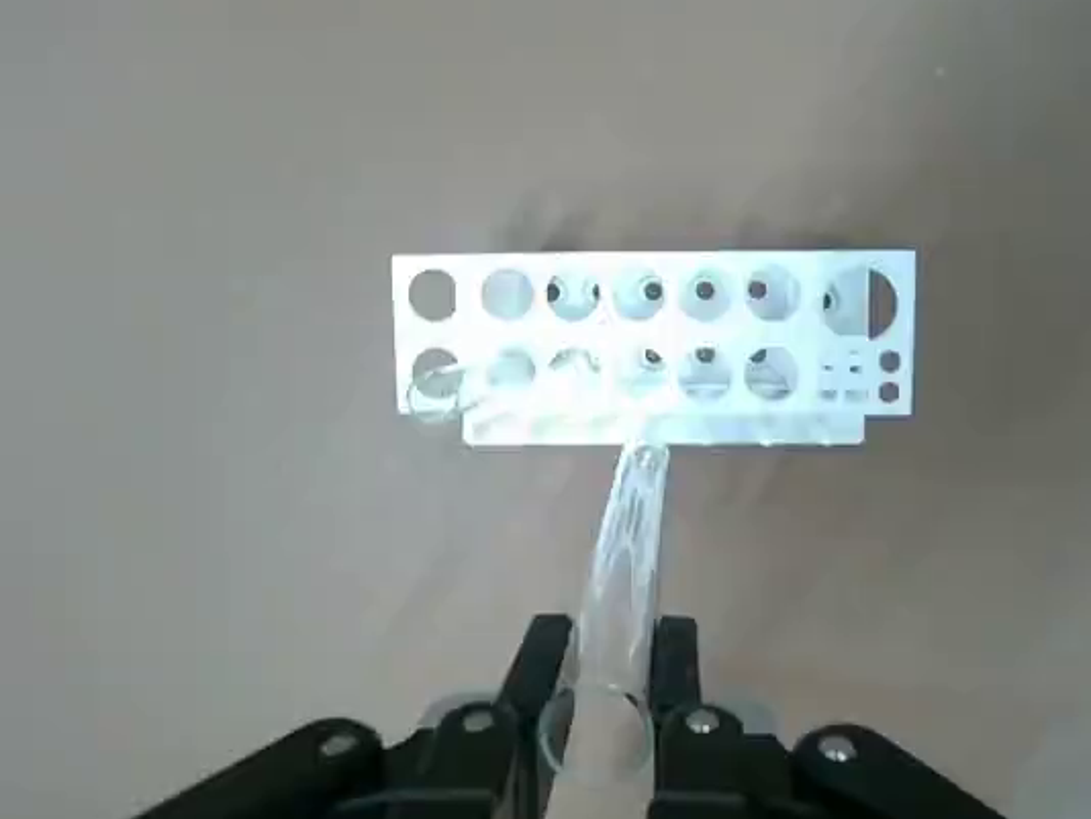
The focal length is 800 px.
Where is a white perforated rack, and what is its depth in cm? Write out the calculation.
Pixel: (716, 348)
Opposite edges: (395, 348), (912, 348)
Size in pixels = 912 - 395 = 517 px
Actual size ≈ 22.2 cm
Distance from the camera = focal length × actual size / size in pixels = 800 × 22.2 / 517 = 34.4 cm
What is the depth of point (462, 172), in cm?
42.7
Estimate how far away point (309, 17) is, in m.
0.42
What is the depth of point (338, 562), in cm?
46.3
